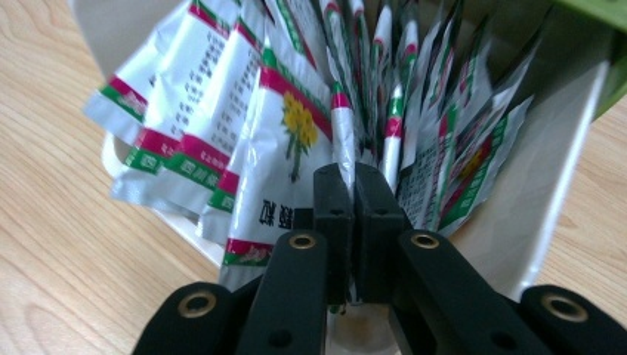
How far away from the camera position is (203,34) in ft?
0.378

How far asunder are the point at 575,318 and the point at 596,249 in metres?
0.203

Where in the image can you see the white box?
[540, 184]

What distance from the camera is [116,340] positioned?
0.137 meters

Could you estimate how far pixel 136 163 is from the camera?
103mm

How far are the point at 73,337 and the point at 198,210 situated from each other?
0.083 m

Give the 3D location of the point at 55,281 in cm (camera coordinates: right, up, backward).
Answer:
(-11.8, -4.8, -14.6)

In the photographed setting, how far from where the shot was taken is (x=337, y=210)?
80 millimetres

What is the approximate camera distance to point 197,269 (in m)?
0.156

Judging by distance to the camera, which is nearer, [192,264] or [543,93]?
[543,93]

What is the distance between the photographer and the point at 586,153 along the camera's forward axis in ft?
0.812

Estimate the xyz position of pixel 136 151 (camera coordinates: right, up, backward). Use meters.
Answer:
(-0.057, 0.008, -0.103)

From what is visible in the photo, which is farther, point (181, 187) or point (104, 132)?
point (104, 132)

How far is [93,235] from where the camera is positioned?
0.521 feet

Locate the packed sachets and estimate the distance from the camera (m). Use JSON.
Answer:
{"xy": [222, 139], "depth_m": 0.115}

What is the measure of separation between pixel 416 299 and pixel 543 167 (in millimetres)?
56

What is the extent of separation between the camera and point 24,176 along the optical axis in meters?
0.170

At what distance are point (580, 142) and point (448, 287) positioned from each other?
0.184 feet

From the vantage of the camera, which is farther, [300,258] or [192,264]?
[192,264]
